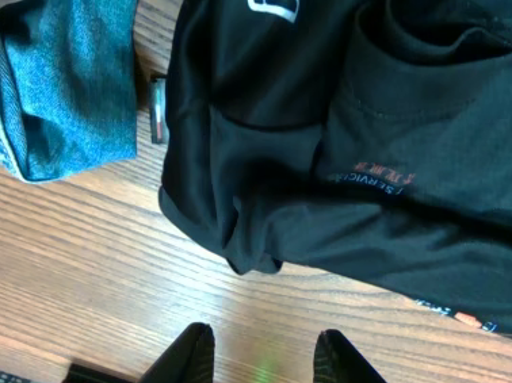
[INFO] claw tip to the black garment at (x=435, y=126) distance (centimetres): 10.4
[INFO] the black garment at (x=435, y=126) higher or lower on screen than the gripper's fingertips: higher
